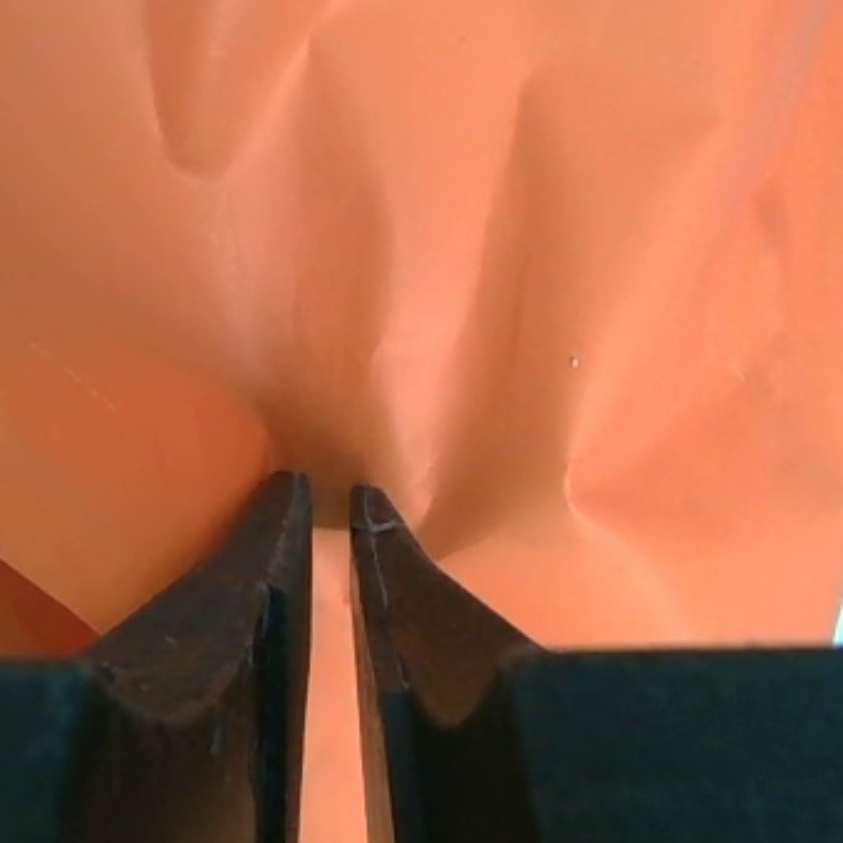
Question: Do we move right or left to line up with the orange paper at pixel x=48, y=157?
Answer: Left

